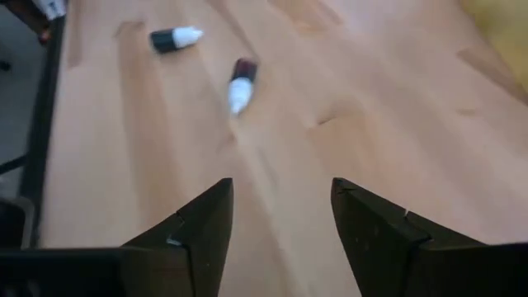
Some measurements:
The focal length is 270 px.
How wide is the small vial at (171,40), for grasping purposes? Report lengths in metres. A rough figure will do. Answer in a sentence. Edge to edge, the small vial at (171,40) spans 0.02 m.
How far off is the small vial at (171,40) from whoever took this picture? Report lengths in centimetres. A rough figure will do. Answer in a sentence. The distance between the lens and the small vial at (171,40) is 25 cm.
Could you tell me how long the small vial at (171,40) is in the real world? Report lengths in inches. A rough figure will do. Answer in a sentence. The estimated length of the small vial at (171,40) is 2 in.
